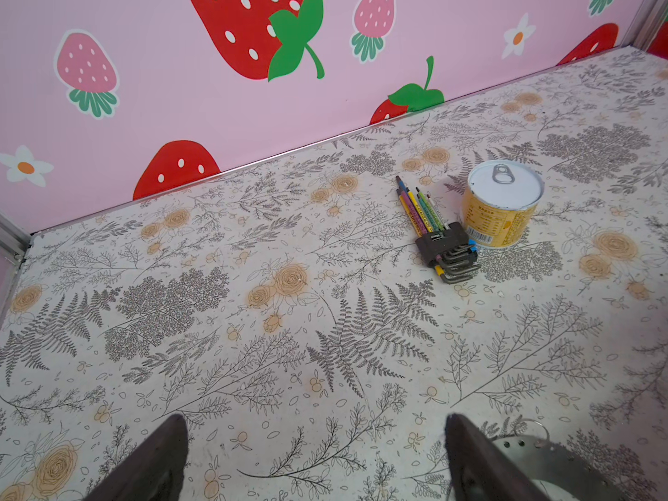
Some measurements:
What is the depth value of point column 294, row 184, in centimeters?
47.7 centimeters
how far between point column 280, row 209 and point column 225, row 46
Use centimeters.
22.4 centimeters
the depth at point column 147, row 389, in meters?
0.308 meters
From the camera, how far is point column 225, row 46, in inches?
16.8 inches
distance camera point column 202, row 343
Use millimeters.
333 millimeters
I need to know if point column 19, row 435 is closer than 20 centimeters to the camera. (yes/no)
no
